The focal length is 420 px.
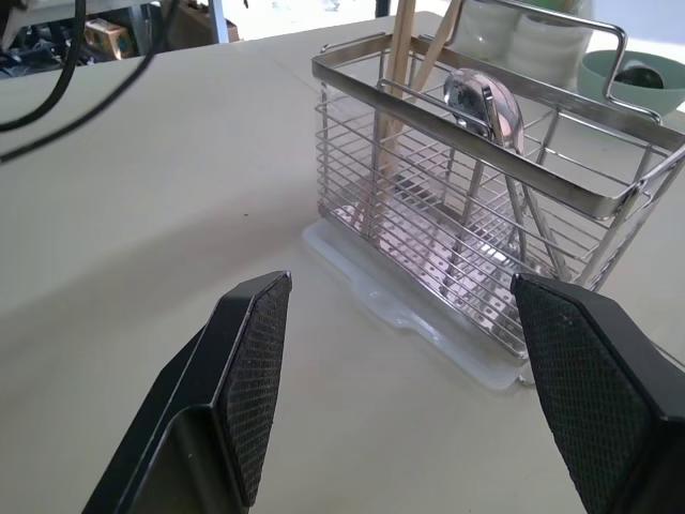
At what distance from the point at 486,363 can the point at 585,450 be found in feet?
0.687

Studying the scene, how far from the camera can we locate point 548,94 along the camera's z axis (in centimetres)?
23.2

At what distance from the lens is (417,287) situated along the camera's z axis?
0.302m

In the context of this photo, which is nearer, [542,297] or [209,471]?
[209,471]

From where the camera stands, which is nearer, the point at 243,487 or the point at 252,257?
the point at 243,487

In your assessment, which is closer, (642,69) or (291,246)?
(291,246)

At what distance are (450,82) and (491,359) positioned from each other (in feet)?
0.554

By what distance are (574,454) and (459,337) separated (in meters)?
0.211

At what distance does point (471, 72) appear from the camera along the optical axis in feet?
0.702

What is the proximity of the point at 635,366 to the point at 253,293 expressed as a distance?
63mm

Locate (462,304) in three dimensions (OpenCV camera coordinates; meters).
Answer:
(0.085, 0.033, 0.284)

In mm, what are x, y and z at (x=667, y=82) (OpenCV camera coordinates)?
(416, -219, 527)

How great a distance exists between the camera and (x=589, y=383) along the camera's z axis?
68mm

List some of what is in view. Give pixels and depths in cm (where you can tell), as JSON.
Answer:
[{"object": "metal spoon", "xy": [482, 108], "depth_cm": 20.2}, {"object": "clear plastic tray", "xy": [406, 312]}]

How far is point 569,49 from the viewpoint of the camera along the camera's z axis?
0.567 metres

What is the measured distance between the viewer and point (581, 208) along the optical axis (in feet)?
0.571

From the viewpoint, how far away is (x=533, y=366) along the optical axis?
90mm

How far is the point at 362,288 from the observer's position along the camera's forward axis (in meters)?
0.312
